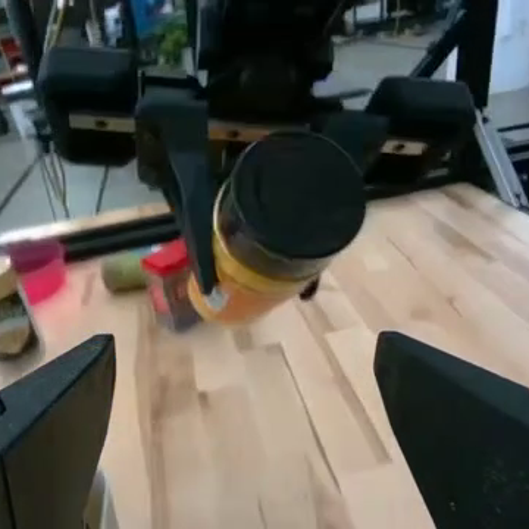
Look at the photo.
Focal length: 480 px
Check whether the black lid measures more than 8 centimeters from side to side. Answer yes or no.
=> No.
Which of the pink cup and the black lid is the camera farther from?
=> The pink cup.
